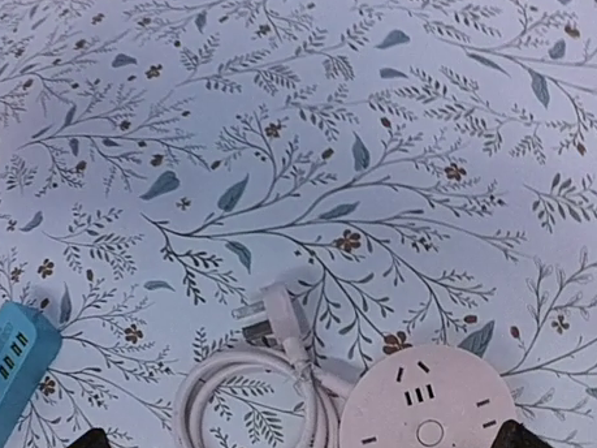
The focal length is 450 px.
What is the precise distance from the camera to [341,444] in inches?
8.68

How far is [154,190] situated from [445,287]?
0.736 feet

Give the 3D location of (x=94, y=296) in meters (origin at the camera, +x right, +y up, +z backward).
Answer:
(-0.154, -0.054, -0.307)

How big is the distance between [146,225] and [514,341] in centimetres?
27.0

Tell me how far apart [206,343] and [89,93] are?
10.73 inches

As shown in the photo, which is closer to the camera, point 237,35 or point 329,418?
point 329,418

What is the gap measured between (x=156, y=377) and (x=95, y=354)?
0.175ft

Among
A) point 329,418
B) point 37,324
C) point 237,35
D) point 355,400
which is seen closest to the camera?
point 355,400

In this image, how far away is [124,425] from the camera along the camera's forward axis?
26.9 centimetres

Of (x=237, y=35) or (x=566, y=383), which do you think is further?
(x=237, y=35)

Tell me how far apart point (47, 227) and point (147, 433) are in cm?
19.3

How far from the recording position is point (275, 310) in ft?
0.87

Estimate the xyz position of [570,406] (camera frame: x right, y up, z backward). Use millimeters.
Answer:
(172, -115, -228)

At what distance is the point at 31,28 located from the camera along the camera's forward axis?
0.46 m

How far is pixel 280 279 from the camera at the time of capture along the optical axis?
0.29 metres

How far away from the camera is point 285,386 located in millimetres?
264

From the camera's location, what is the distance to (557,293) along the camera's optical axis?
255mm

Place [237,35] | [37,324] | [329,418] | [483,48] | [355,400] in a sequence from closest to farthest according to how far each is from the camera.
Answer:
[355,400]
[329,418]
[37,324]
[483,48]
[237,35]

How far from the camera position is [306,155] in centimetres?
32.1

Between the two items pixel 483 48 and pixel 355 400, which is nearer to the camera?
pixel 355 400

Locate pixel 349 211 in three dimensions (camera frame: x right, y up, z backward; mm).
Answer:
(34, 8, -300)

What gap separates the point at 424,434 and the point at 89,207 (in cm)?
29.8

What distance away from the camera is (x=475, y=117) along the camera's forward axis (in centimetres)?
31.1
